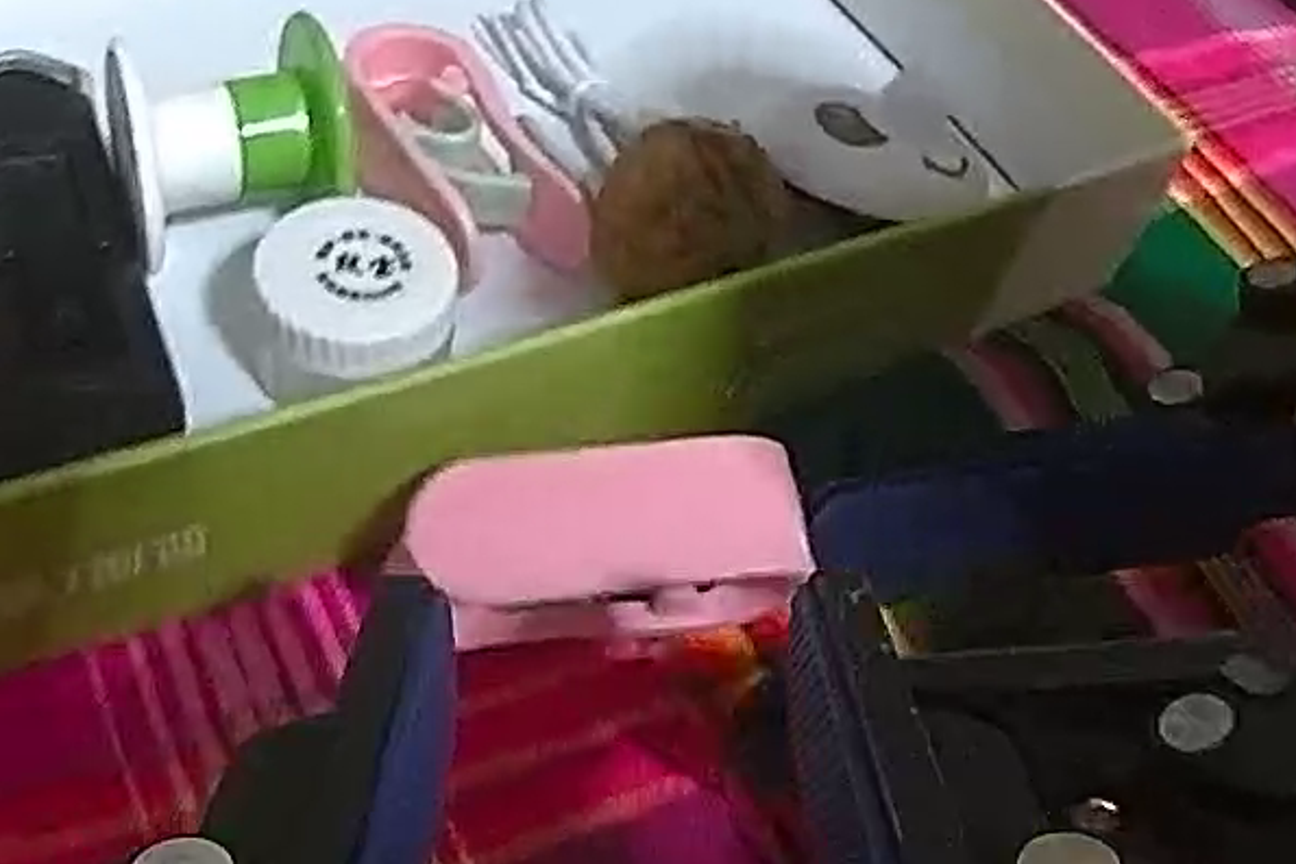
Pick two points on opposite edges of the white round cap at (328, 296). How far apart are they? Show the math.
True size: about 2.6 cm
Edges: (256, 300), (461, 289)
Size in the image = sqrt((461 - 256)^2 + (300 - 289)^2) = 205 px
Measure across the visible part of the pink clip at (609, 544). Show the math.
True size: about 4.5 cm
Edges: (408, 564), (805, 526)
Size in the image = sqrt((805 - 408)^2 + (564 - 526)^2) = 399 px
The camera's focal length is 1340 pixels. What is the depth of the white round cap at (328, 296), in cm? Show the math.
Depth = focal length * true size / size in the image = 1340 * 2.6 / 205 = 17.0 cm
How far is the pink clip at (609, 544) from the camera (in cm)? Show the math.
Depth = focal length * true size / size in the image = 1340 * 4.5 / 399 = 15.1 cm
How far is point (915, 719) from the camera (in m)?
0.094
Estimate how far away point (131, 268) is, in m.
0.164
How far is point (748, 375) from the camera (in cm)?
17.7
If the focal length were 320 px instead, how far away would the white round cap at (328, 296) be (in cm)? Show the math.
Depth = focal length * true size / size in the image = 320 * 2.6 / 205 = 4.1 cm
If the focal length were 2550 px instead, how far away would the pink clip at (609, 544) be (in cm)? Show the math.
Depth = focal length * true size / size in the image = 2550 * 4.5 / 399 = 28.8 cm
